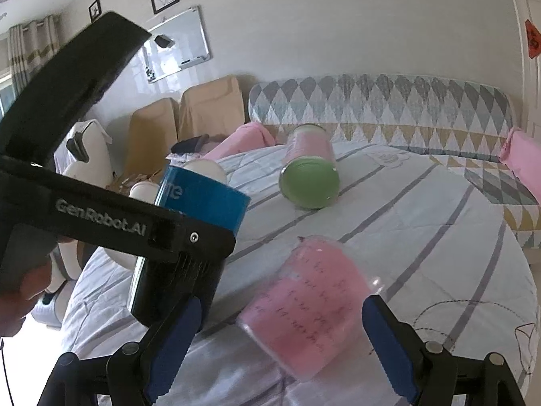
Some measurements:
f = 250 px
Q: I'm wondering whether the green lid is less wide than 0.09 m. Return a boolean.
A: True
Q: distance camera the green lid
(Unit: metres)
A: 0.252 m.
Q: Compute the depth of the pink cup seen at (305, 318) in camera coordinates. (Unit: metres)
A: 0.113 m.
